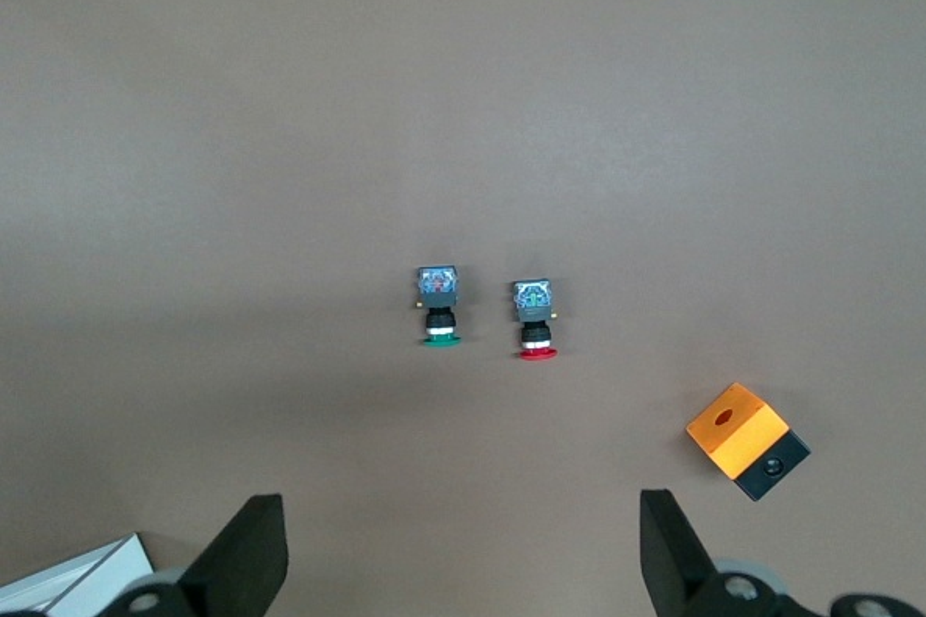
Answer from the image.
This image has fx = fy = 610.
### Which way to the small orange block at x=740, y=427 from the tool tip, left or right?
The small orange block at x=740, y=427? right.

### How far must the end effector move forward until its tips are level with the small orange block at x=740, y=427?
Something like 36.5 centimetres.

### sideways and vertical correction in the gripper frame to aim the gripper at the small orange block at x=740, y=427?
The gripper should go 22.8 centimetres to the right and 11.4 centimetres down.

